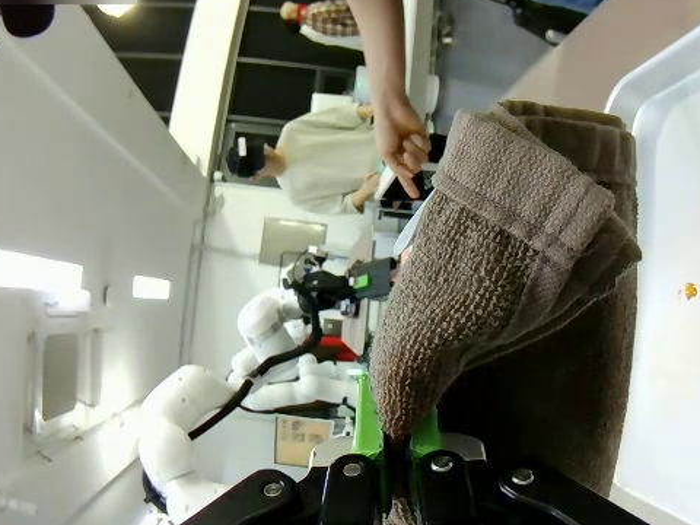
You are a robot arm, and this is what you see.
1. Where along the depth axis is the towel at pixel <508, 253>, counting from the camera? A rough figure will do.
11 cm.
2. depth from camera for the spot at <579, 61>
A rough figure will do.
53 cm.
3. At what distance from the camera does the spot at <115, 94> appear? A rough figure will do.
321 cm.
